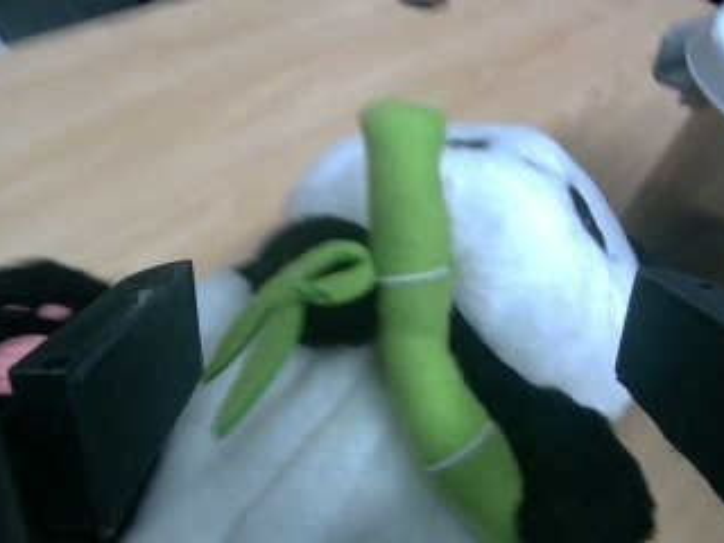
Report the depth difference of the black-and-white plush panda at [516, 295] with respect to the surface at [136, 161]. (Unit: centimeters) about -13.5 centimetres
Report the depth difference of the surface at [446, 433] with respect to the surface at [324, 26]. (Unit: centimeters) about -25.9 centimetres
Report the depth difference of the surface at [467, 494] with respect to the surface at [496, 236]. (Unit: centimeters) about -3.1 centimetres
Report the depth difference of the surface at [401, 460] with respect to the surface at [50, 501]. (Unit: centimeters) about 5.3 centimetres
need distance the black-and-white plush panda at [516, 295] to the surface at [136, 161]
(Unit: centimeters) about 22.7 centimetres
